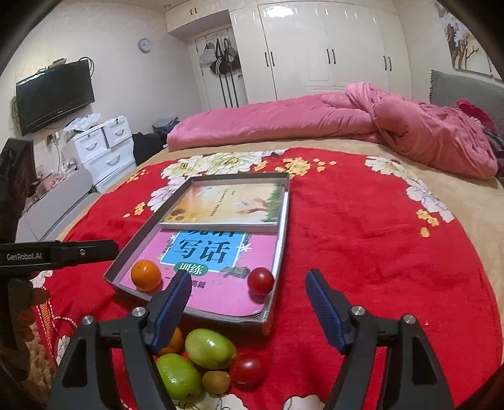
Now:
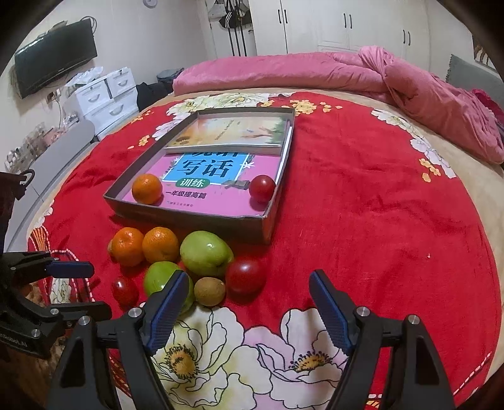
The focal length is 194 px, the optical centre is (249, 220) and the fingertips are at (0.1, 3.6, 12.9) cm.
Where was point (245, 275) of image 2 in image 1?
[248, 371]
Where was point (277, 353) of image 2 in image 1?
out of view
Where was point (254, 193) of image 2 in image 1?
[252, 287]
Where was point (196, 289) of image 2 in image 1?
[204, 380]
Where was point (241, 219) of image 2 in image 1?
[241, 323]
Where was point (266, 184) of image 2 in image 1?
[264, 278]
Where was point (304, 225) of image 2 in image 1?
[304, 315]
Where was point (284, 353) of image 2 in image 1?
out of view
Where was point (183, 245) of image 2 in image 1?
[187, 343]
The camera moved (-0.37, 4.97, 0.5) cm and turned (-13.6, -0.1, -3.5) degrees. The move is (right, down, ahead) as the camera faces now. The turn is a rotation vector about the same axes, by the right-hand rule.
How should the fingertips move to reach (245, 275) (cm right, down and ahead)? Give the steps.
In image 1: (248, 371)
Lens distortion: too large to triangulate
Depth by eye ≈ 14.3 cm
Right of the camera = (x - centre x) * depth / focal length = (245 - 249) * 14.3 / 194 = -0.3 cm
Down from the camera = (y - centre y) * depth / focal length = (275 - 220) * 14.3 / 194 = 4.1 cm
From the fingertips = (right, down, depth) - fingertips = (-0.3, 4.1, 14.3) - (0.1, 3.6, 12.9) = (-0.4, 0.5, 1.4) cm
Between the fingers? maybe
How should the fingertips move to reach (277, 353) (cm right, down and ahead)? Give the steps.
In image 1: out of view, so can't triangulate
Depth by eye ≈ 11.2 cm
Right of the camera ≈ 1.9 cm
Down from the camera ≈ 9.3 cm
From the fingertips = (right, down, depth) - fingertips = (1.9, 9.3, 11.2) - (0.1, 3.6, 12.9) = (1.8, 5.7, -1.7) cm
Between the fingers? no
